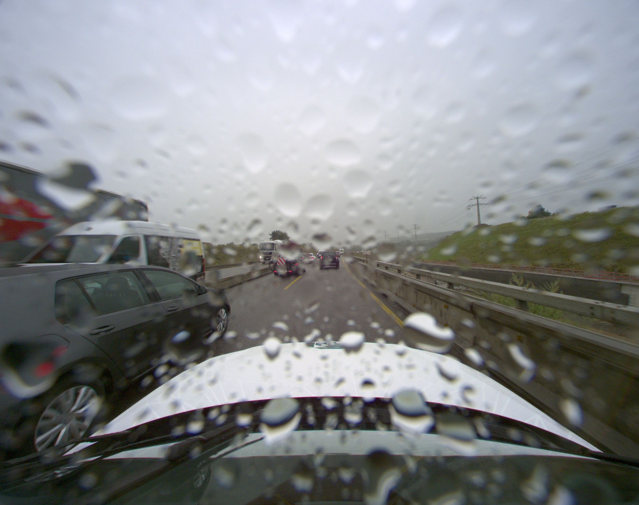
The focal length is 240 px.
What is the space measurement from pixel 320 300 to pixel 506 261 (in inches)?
2871

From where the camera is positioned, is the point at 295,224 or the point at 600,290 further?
the point at 600,290

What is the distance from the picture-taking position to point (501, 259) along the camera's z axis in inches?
2576

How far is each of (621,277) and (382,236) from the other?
4246cm

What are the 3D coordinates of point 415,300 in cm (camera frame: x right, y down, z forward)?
(212, 114, 553)

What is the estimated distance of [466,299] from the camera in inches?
148

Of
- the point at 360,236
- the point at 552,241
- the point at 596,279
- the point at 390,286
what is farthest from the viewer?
the point at 552,241

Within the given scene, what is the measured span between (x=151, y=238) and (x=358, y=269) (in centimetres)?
1157

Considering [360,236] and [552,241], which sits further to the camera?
[552,241]

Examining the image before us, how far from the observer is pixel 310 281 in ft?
40.7

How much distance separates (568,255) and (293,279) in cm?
5890

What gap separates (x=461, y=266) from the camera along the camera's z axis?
79457mm

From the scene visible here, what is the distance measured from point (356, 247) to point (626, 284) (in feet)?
134

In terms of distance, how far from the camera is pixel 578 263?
137 feet

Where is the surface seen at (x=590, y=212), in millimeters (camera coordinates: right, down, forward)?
(65947, -9323, 59244)

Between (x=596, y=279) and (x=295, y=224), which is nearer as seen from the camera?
(x=295, y=224)

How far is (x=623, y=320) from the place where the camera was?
3118cm

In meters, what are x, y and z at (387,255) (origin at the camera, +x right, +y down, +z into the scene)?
(4.42, 0.31, 16.60)

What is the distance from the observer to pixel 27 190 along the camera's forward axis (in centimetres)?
668

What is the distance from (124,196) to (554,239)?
251 feet

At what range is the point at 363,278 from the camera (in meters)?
16.9

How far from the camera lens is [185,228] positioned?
9285 millimetres

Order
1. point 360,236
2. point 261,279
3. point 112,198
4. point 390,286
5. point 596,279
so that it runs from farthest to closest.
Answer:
point 596,279 → point 360,236 → point 261,279 → point 112,198 → point 390,286
